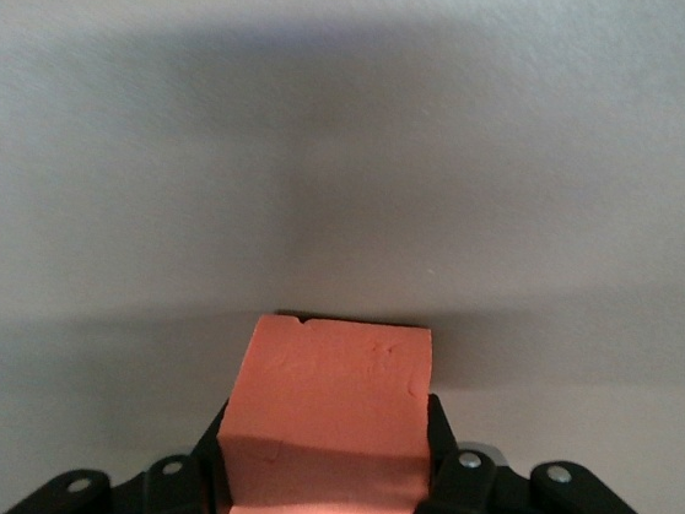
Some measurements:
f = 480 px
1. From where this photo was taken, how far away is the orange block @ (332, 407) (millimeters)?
132 millimetres
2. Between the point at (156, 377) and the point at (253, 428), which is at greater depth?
the point at (156, 377)
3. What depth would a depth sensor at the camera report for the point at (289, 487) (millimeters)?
129 millimetres
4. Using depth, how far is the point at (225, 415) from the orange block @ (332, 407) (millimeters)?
29 millimetres
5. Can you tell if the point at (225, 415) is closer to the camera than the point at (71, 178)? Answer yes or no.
yes
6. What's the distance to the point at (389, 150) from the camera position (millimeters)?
138 millimetres
